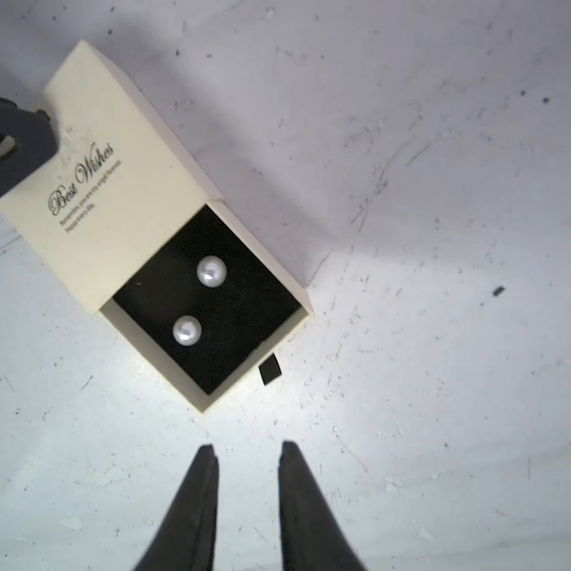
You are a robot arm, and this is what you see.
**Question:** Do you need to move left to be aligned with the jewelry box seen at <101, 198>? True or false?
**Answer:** true

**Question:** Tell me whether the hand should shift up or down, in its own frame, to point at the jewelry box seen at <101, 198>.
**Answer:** The gripper should go up.

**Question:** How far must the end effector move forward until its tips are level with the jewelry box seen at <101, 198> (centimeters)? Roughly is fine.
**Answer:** Close to 8 cm.

